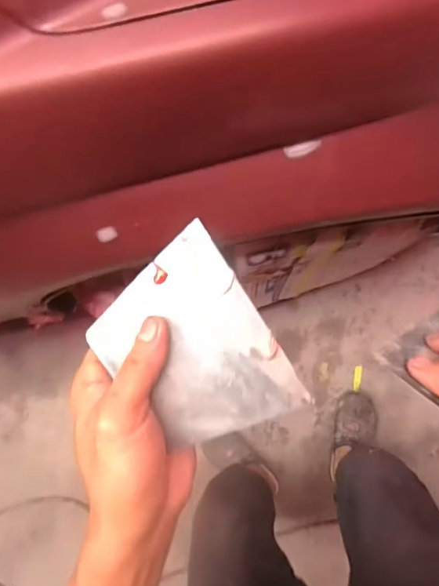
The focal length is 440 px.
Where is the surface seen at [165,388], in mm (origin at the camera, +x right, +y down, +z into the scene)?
(-35, 61, 280)

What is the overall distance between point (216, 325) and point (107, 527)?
5.18 inches

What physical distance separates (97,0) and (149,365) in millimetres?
270

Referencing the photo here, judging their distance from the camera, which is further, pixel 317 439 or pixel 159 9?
pixel 317 439

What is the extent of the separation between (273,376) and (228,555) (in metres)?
0.497

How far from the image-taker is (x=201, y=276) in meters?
0.275

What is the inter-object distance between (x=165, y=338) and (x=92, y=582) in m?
0.148

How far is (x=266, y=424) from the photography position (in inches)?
49.05

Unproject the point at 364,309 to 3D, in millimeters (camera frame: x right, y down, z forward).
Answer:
(415, 48, 1258)

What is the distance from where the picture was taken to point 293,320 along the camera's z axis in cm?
122.2

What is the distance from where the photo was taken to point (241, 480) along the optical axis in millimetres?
725

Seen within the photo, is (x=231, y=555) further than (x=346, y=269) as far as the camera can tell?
No

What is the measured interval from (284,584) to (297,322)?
0.694 m

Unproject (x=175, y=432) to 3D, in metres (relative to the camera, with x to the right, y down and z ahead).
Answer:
(-0.028, 0.089, 0.280)

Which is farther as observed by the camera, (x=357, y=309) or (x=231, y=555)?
(x=357, y=309)

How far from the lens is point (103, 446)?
0.240 meters

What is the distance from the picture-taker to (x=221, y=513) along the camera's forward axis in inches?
27.14

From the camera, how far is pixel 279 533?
1.160 metres

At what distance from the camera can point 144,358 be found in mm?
258

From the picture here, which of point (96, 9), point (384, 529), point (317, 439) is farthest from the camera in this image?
point (317, 439)

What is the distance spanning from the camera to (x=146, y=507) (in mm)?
249

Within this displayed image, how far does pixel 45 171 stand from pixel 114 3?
0.949 meters

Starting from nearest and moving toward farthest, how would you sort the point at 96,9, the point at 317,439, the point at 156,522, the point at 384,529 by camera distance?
the point at 156,522 → the point at 96,9 → the point at 384,529 → the point at 317,439
